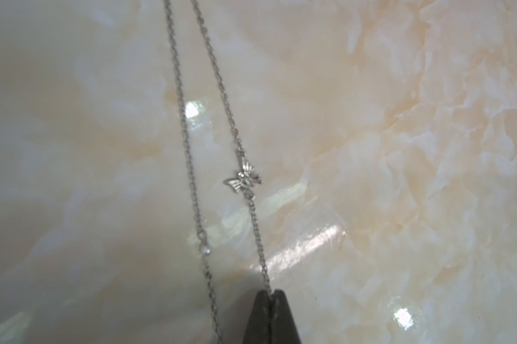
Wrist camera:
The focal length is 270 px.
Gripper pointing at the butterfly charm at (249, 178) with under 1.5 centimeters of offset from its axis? No
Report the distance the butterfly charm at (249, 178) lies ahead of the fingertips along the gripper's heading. 0.9 inches.
